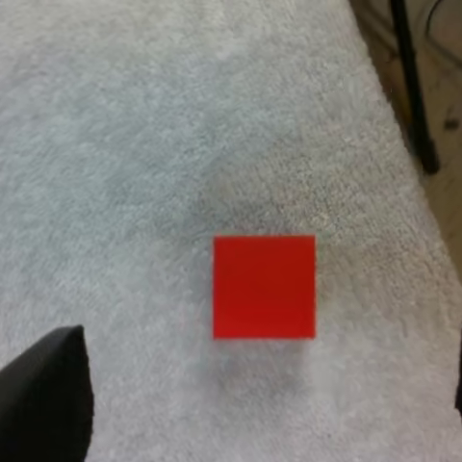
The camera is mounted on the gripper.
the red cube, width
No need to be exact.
Around 4 cm across.
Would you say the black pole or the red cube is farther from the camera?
The black pole, I'd say.
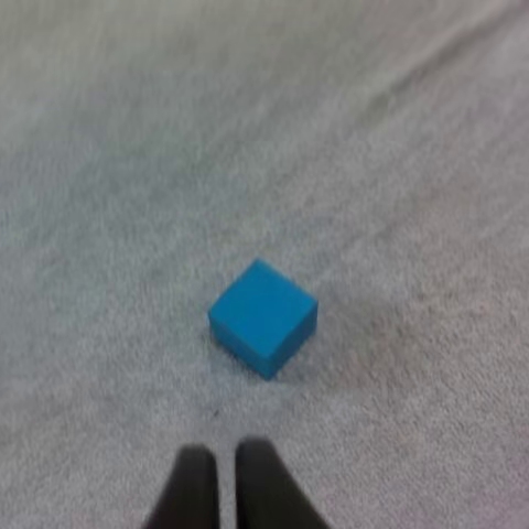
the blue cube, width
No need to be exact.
Around 4 cm across.
